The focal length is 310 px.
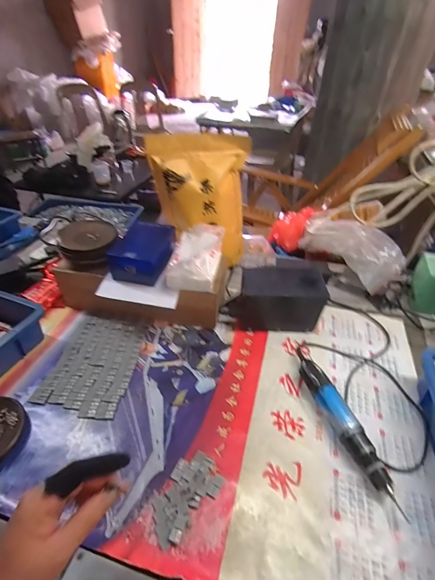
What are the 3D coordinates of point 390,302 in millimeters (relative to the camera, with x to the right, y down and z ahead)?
(397, 29, 721)

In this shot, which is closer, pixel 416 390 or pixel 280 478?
pixel 280 478

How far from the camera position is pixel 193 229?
66.0cm

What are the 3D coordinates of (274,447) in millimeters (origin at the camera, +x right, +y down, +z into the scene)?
(85, 235, 468)

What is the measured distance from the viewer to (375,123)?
5.238ft

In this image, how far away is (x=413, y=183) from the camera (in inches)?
19.70

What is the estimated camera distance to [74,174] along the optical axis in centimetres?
167.3

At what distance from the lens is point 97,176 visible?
1.645 metres

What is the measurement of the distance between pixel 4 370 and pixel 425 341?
816mm

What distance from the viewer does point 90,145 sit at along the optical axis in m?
1.661

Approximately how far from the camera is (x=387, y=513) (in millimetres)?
408

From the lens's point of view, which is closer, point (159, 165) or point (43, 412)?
point (43, 412)

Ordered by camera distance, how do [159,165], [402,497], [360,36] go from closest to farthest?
[402,497]
[159,165]
[360,36]

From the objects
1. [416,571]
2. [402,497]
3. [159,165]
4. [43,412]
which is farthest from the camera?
[159,165]

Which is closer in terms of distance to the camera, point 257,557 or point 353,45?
point 257,557

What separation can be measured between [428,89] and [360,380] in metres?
2.494

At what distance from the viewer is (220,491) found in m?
0.418

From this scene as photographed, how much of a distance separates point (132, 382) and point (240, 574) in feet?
1.014

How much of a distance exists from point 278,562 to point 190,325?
1.337 feet

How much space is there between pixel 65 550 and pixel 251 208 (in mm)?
1894

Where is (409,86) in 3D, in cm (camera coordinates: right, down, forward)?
(93.4, -99.2, 153.0)

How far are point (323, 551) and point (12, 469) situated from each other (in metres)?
0.420

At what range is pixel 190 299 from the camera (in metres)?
0.661
